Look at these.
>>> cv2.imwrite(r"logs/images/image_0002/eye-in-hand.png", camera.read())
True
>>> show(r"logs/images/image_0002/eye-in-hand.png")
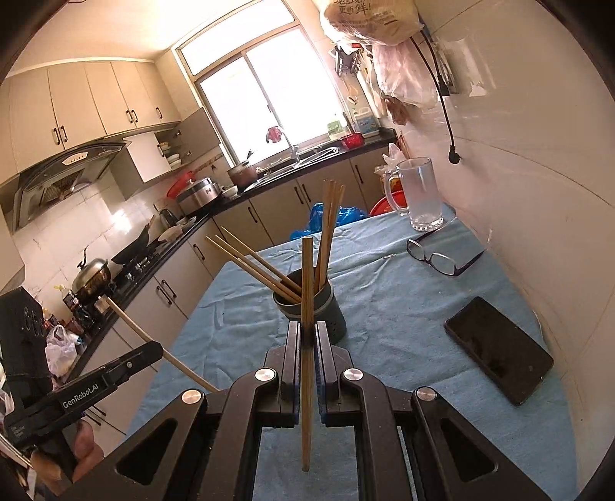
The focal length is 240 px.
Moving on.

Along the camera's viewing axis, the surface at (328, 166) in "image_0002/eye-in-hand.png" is 1.40 m out.
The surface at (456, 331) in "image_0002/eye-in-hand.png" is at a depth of 0.25 m.
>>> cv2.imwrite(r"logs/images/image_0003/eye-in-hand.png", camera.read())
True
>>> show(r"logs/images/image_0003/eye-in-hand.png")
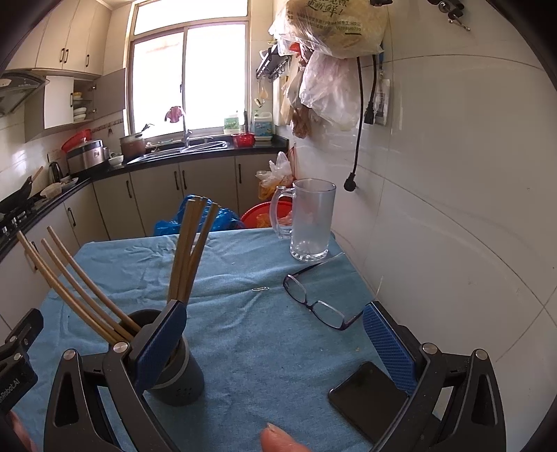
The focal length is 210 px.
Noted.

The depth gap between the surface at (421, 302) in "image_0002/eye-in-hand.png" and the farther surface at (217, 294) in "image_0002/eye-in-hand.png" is 0.29 m.
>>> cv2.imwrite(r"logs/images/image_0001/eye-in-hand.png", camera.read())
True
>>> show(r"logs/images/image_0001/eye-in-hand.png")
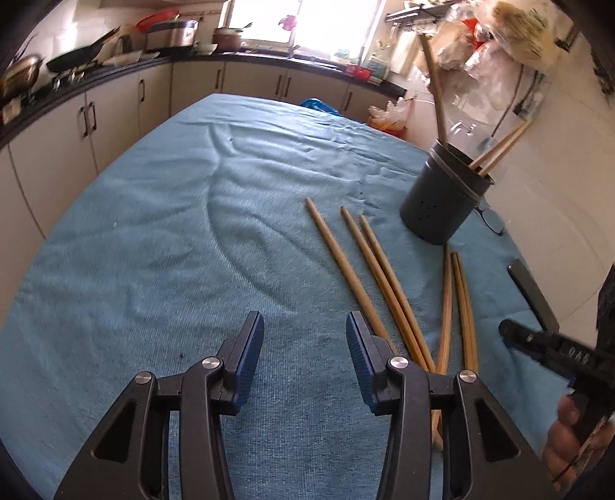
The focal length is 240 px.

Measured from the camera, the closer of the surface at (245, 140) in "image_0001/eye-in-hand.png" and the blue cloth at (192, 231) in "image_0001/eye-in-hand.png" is the blue cloth at (192, 231) in "image_0001/eye-in-hand.png".
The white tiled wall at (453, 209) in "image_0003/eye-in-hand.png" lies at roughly 0.27 m from the camera.
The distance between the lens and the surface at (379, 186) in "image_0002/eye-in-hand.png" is 1.41 m.
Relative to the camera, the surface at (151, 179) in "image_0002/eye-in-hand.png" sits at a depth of 1.44 m.
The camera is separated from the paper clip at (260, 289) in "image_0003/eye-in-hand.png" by 0.36 m.
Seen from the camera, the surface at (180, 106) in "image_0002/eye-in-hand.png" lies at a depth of 1.65 m.
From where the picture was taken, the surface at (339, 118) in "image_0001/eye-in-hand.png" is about 0.48 m away.
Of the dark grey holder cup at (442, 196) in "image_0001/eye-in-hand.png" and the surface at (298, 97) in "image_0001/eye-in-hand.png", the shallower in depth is the dark grey holder cup at (442, 196) in "image_0001/eye-in-hand.png".
